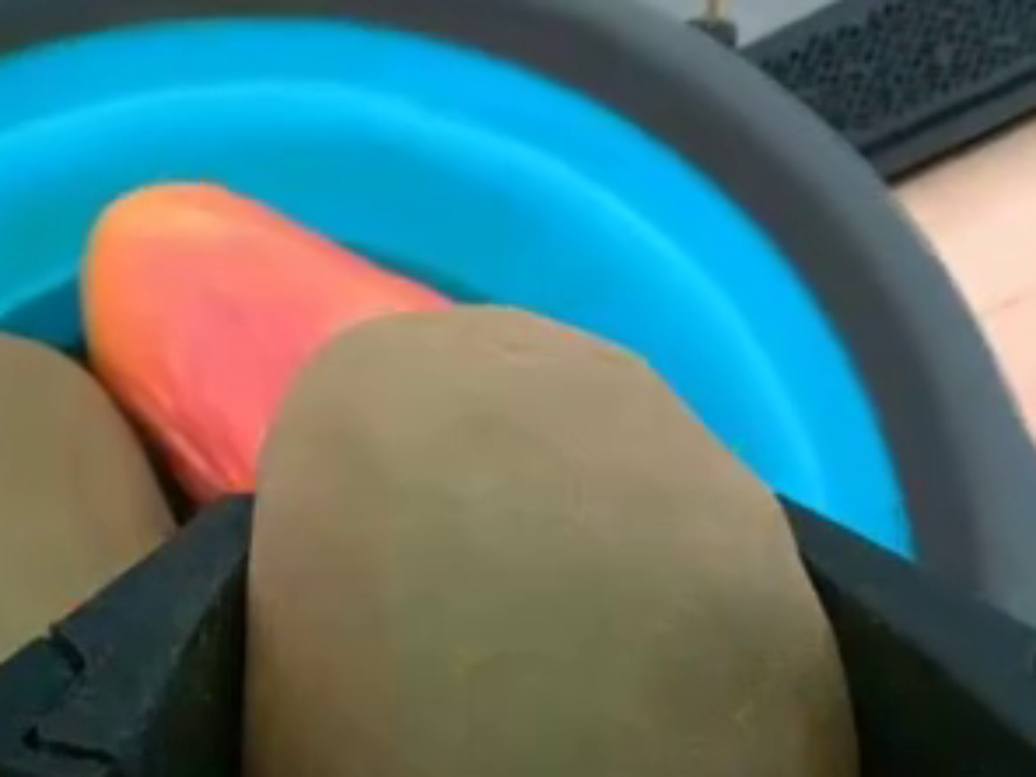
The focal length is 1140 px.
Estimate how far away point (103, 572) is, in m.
0.160
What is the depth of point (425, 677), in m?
0.074
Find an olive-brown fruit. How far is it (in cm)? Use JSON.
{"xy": [554, 729], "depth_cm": 7.2}
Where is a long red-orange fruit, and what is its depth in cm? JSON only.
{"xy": [222, 288], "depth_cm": 17.6}
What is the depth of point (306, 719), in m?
0.077
